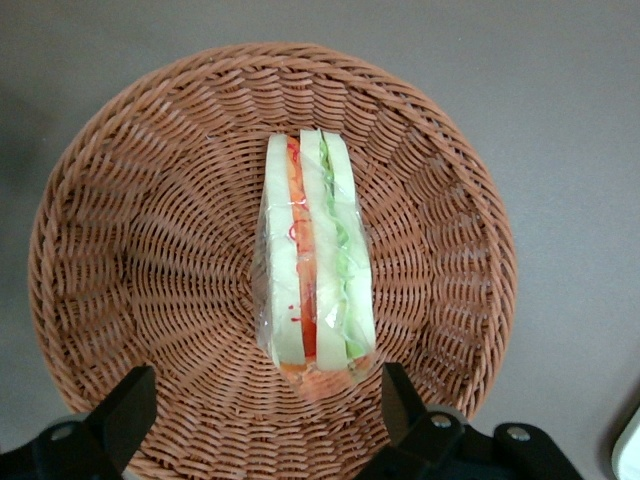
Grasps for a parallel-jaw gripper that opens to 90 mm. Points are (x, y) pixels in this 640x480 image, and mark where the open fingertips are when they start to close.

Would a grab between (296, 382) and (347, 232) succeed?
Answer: No

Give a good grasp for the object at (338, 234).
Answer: [[235, 277], [408, 270]]

